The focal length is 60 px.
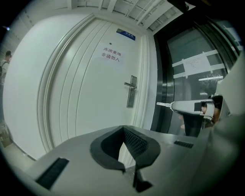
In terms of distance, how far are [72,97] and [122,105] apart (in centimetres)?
44.5

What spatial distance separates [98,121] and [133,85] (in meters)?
0.45

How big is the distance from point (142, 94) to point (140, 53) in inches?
21.69

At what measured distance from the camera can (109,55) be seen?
19.49 inches

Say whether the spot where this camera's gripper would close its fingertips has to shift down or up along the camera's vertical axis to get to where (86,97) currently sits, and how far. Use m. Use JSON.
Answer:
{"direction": "up", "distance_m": 0.056}

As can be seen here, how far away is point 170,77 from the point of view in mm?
618

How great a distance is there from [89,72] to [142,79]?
1.701 ft

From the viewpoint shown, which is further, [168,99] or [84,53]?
[168,99]

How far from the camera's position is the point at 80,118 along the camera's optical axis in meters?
0.41

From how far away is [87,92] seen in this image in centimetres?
43.6

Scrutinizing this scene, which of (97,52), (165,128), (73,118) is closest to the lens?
(73,118)

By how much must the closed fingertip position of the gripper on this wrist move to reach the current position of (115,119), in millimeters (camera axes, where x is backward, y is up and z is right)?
(-407, -147, -75)

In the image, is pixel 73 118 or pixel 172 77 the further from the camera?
pixel 172 77

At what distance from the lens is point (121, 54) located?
0.54 meters

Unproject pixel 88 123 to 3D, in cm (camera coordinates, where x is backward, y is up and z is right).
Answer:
(-42.7, -22.0, -29.7)

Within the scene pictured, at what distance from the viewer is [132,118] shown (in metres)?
0.58

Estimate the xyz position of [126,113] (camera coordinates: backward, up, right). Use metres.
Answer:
(-0.559, -0.152, 0.038)

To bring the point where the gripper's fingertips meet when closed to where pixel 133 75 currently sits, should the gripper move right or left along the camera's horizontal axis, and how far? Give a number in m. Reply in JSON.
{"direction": "right", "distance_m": 0.107}

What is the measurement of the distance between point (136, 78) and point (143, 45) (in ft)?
1.81

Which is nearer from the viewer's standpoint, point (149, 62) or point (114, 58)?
point (114, 58)

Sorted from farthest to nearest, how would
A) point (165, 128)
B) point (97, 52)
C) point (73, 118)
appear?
point (165, 128) > point (97, 52) > point (73, 118)

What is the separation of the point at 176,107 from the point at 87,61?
26.02 inches

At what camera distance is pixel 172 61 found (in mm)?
595

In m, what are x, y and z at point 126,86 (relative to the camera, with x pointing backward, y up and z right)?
(-0.560, 0.112, 0.030)

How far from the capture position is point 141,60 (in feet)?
2.00

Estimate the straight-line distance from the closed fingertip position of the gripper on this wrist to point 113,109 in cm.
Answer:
41.6

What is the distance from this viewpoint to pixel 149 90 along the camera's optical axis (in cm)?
62.5
